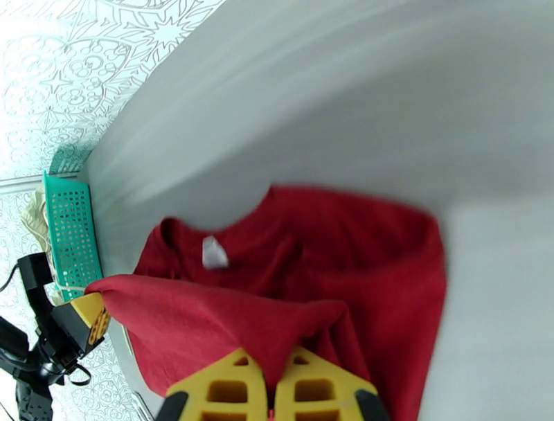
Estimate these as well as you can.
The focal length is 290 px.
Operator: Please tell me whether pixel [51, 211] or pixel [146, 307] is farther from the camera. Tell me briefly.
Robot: Pixel [51, 211].
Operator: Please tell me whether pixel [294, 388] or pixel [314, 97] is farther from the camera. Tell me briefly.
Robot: Pixel [314, 97].
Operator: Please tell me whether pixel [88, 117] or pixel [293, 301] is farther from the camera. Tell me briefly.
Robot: Pixel [88, 117].
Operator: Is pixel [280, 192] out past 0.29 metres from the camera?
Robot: no
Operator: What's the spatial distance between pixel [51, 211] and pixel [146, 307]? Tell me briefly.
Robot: Roughly 0.416 metres in a straight line.
